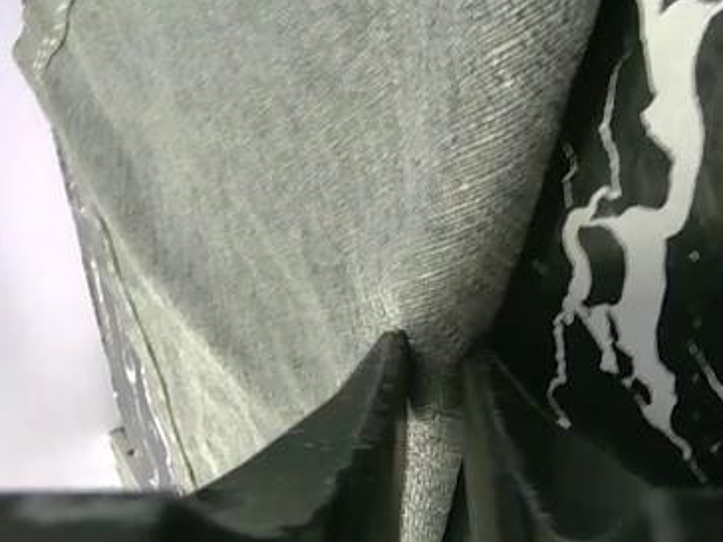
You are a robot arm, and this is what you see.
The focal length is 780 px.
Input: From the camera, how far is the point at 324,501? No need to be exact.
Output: Maybe 7 cm.
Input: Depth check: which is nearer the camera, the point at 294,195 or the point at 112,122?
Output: That's the point at 294,195.
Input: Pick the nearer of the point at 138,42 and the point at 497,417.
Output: That would be the point at 497,417.
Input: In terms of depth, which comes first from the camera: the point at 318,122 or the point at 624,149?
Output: The point at 624,149 is in front.
